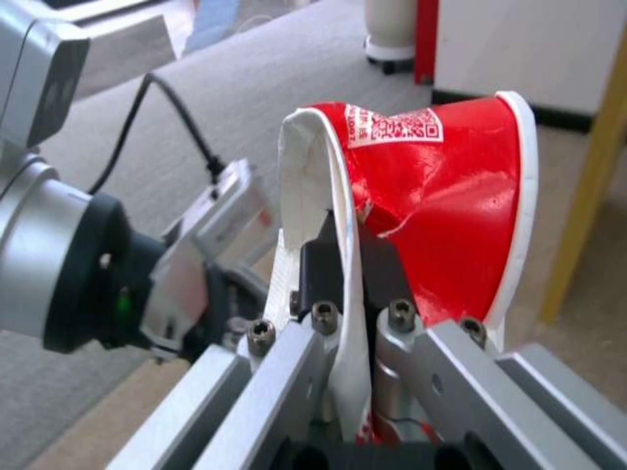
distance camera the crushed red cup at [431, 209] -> That's 6.0 in.
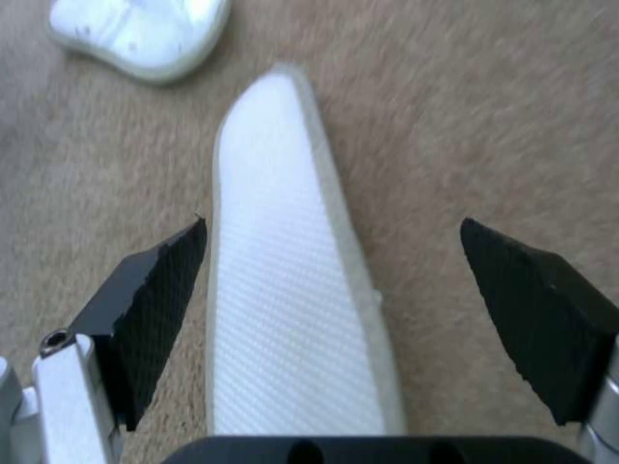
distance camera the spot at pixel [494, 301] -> That's 4.0 in.
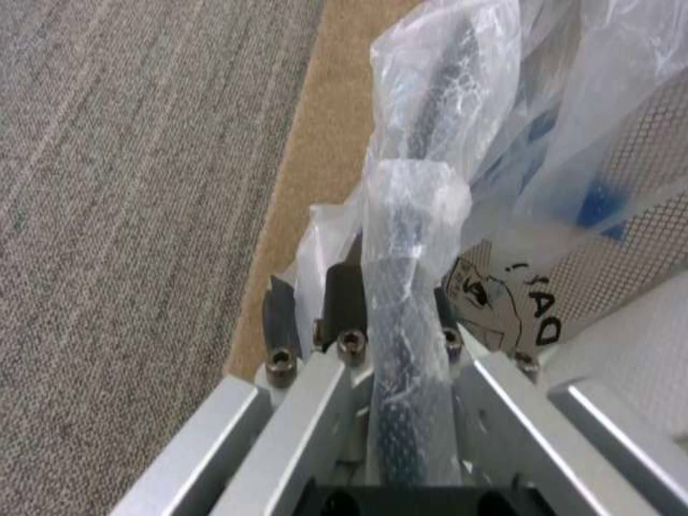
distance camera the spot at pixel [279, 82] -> That's 19.1 in.
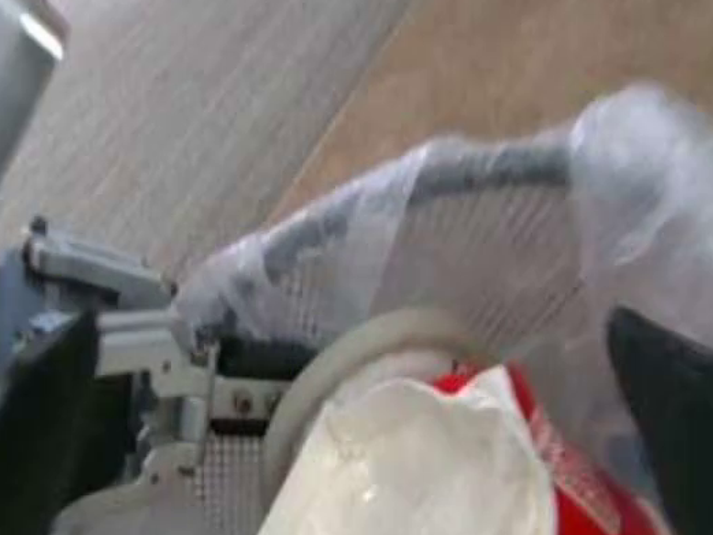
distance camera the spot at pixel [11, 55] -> That's 5.1 in.
